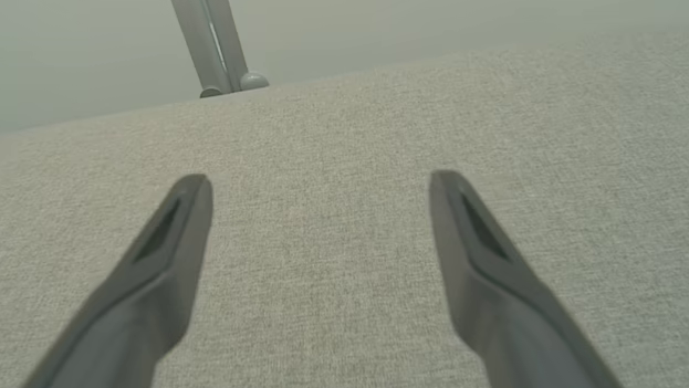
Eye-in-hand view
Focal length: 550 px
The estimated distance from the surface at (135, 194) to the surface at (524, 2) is 524mm.
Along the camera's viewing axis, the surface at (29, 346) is 252mm out.
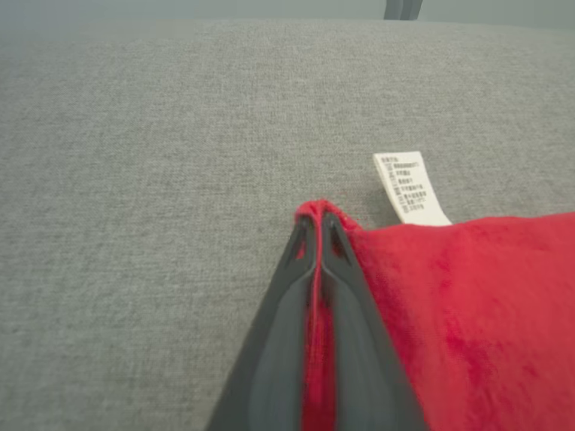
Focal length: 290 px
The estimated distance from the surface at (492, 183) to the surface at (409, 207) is 42mm.
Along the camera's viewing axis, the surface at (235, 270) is 102mm out.
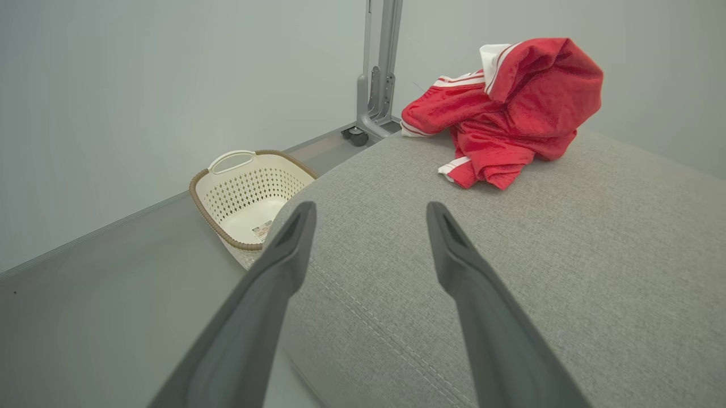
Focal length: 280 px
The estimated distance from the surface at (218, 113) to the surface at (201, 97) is 48mm.
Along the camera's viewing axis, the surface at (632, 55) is 510mm out.
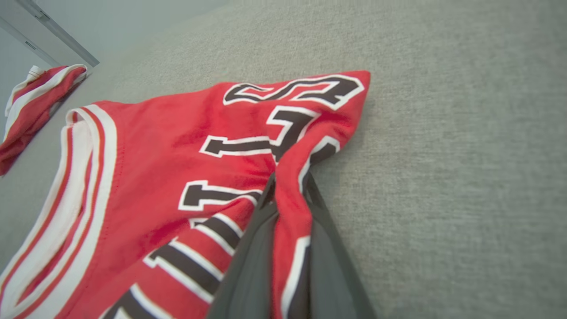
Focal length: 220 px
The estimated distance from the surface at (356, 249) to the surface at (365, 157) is 42mm.
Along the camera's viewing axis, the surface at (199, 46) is 240mm out.
